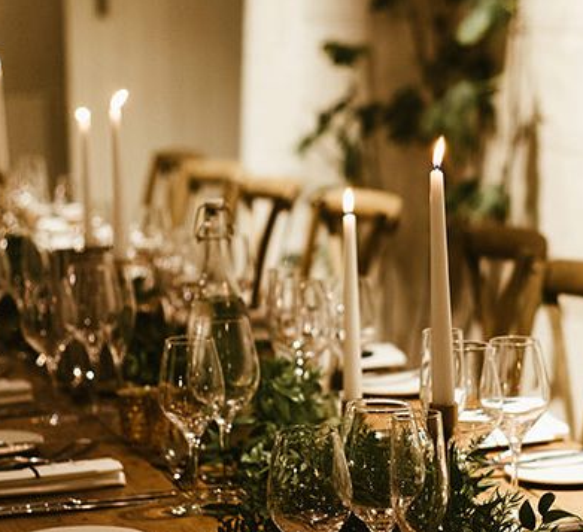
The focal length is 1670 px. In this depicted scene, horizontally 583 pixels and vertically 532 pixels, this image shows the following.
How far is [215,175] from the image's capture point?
19.1ft

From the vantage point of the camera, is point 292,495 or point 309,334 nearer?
point 292,495

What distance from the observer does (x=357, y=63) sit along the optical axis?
20.1ft

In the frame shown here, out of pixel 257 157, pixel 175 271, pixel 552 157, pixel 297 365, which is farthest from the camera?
pixel 257 157

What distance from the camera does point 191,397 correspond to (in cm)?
209

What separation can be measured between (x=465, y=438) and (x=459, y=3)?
3596mm

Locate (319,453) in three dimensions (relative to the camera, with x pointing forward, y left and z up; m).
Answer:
(1.59, -0.03, -0.18)

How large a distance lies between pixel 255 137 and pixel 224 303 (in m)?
4.88

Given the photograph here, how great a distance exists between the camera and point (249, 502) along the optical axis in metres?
1.99

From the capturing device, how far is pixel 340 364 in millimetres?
2713

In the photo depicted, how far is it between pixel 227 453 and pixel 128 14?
536 cm

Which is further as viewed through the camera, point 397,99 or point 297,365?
point 397,99

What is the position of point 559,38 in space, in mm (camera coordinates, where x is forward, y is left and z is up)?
(4763, -763, 649)

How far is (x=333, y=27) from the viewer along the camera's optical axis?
6399 mm

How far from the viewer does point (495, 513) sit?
5.86ft

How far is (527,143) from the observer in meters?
4.97

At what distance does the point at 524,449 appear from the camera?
248 centimetres

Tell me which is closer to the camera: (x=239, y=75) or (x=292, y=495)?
(x=292, y=495)

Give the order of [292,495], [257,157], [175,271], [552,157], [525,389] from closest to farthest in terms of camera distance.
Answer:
[292,495], [525,389], [175,271], [552,157], [257,157]

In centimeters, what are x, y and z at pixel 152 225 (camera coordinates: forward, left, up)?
(376, 31, 9)

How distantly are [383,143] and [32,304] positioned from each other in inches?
134

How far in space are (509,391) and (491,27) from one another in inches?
126

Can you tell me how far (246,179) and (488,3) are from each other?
3.27 ft
